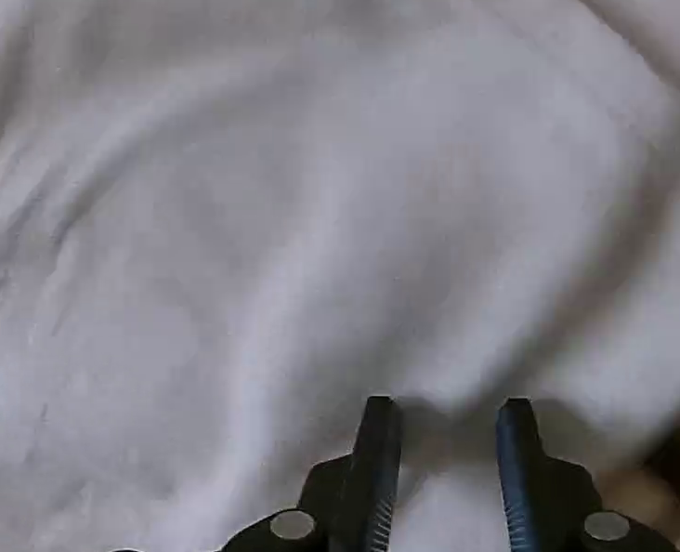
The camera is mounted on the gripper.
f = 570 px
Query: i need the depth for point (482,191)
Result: The camera is 0.106 meters from point (482,191).
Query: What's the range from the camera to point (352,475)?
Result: Its depth is about 0.093 meters.
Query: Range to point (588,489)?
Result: Depth: 0.082 meters.
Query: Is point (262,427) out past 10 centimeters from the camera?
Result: Yes
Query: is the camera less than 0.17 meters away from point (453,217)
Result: Yes
